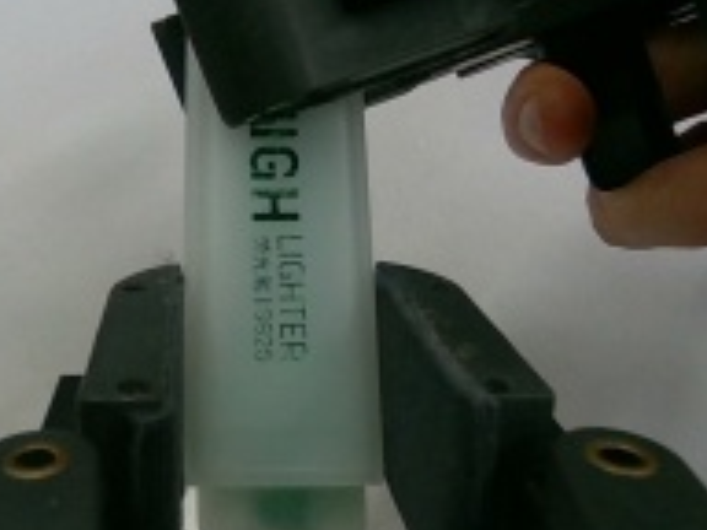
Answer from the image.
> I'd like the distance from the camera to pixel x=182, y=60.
Approximately 117 millimetres.
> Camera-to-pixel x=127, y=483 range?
Approximately 68 millimetres.
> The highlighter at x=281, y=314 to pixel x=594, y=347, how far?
Approximately 193 millimetres.
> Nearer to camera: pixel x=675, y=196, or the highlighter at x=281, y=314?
The highlighter at x=281, y=314.
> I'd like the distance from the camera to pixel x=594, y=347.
Approximately 262 millimetres.
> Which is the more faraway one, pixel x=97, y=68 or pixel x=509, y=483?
Pixel x=97, y=68.
